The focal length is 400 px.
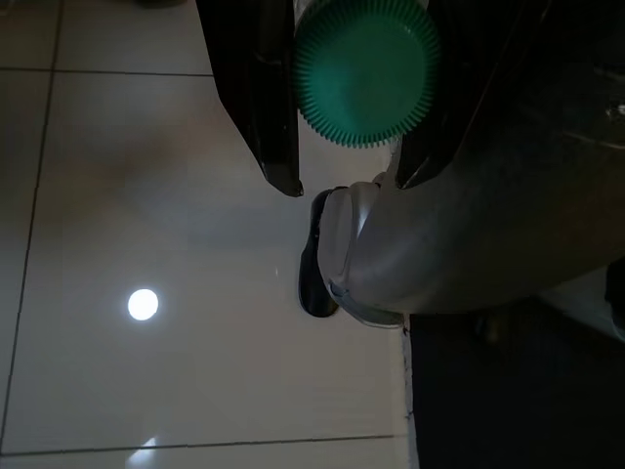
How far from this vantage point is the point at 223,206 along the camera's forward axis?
569 millimetres

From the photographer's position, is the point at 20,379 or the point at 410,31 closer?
the point at 410,31

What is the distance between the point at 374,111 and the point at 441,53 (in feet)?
0.05

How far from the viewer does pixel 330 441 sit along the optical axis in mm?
551

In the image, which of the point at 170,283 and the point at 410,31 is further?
the point at 170,283

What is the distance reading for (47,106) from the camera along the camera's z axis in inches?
21.68

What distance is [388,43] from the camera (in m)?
0.07

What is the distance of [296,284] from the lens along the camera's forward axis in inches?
22.29

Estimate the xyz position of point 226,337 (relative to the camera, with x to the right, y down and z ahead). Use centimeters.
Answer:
(-12.2, 15.2, 55.8)

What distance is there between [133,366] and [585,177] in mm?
588

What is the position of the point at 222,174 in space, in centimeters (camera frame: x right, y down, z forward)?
(-13.0, -8.0, 57.0)

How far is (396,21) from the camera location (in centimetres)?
6.2

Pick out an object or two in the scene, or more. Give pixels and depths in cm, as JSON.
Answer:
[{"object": "green-capped bottle", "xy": [363, 73], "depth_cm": 7.0}]

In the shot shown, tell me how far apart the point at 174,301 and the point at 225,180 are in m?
0.18

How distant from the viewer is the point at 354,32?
0.210ft

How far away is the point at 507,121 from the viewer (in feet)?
0.22

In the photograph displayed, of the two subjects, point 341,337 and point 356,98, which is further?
point 341,337

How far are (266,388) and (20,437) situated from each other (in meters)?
0.32
